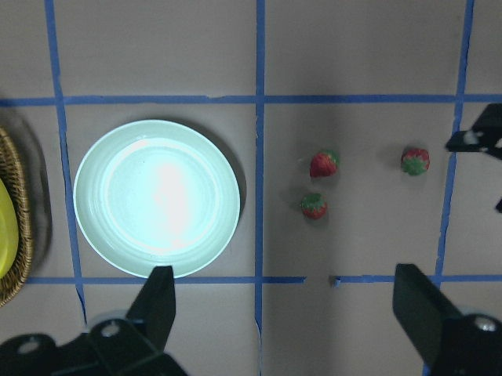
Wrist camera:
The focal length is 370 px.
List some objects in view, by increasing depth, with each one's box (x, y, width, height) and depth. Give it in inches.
1. red strawberry: [401, 148, 29, 28]; 16.7 in
2. yellow fruit: [0, 179, 19, 99]; 16.7 in
3. red strawberry: [310, 150, 29, 27]; 17.0 in
4. red strawberry: [300, 193, 27, 26]; 17.3 in
5. brown wicker basket: [0, 126, 34, 181]; 17.3 in
6. white plate: [74, 120, 165, 157]; 17.8 in

